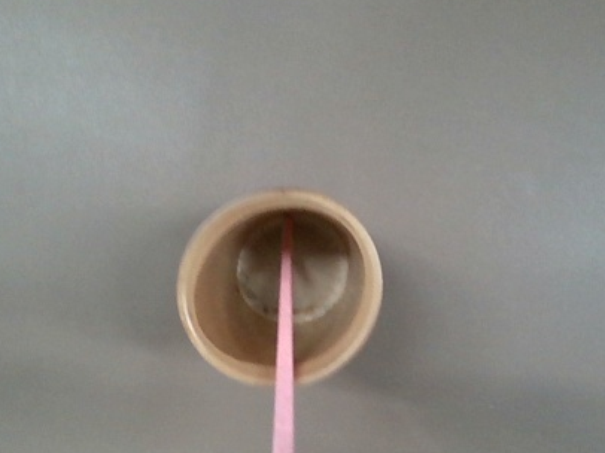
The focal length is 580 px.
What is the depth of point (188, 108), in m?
0.346
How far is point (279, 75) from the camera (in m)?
0.343
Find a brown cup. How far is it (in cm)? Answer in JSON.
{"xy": [228, 279], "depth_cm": 32.2}
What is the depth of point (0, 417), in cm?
37.0
